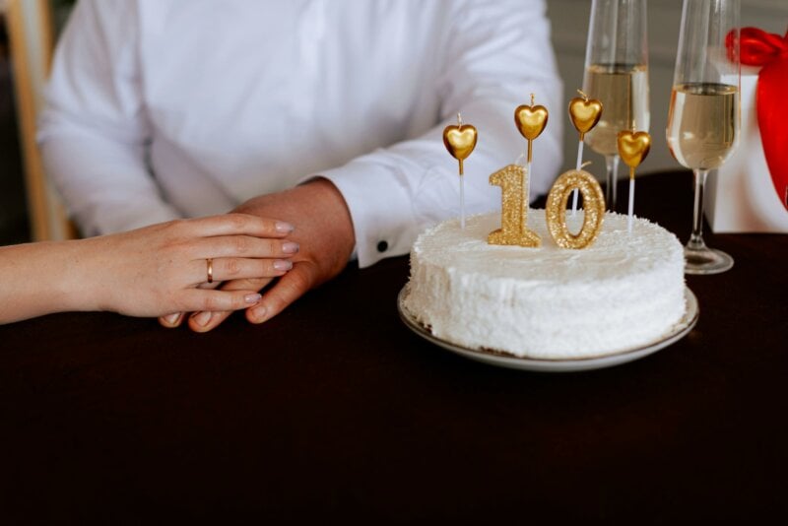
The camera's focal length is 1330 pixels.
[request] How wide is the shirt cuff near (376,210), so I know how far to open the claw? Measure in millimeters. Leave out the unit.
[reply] 58
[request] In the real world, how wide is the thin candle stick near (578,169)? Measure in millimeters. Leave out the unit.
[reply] 3
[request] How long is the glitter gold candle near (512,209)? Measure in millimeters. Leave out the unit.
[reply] 61
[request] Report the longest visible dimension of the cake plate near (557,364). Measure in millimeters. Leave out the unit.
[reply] 197
